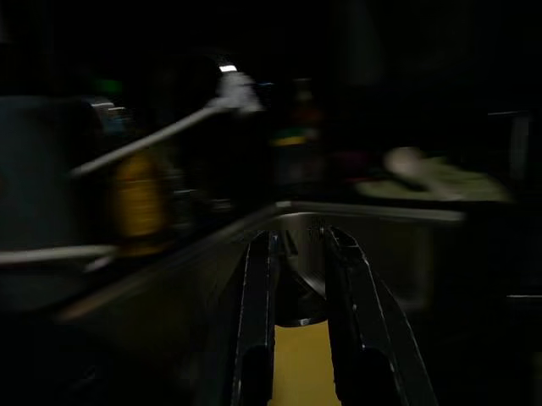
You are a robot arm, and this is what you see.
The point at (382,215) appears at a camera distance of 643 mm.
The range from the camera to the point at (426,237) is 593 mm.
The camera is separated from the point at (193,278) by 535 mm.
Between the point at (351,332) and the point at (185,253), the one that lies farther from the camera is the point at (185,253).
In camera coordinates, the point at (376,201) has a depth of 667 mm.
